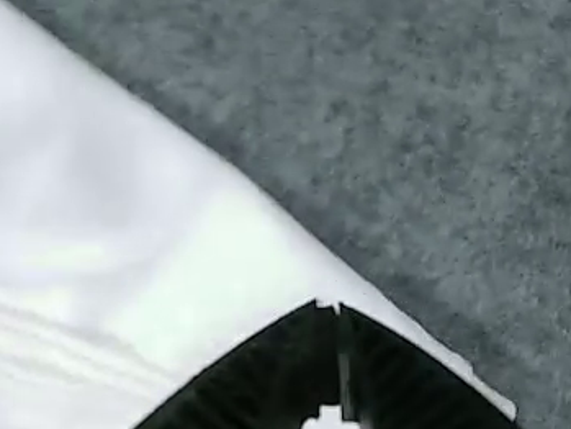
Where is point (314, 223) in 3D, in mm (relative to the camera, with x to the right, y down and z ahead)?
(9, 3, 231)

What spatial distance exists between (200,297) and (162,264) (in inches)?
0.59

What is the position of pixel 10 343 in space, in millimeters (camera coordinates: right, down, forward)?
(-83, 39, 234)

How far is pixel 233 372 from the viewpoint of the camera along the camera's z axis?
11.5 centimetres

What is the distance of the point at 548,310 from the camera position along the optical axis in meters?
0.23

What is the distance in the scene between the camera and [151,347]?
233 millimetres

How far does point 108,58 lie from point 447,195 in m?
0.11

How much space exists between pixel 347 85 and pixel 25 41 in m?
0.09

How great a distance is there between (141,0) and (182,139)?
41mm

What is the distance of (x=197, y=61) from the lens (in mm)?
226

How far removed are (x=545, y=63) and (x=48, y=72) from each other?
0.15m

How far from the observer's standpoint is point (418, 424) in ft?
0.33

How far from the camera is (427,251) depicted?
232 mm

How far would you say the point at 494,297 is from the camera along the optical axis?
9.17 inches

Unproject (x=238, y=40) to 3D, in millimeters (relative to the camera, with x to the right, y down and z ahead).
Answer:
(-14, -52, 225)

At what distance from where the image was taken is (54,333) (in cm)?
23.3

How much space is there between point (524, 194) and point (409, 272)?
44 mm

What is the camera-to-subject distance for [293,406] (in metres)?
0.12
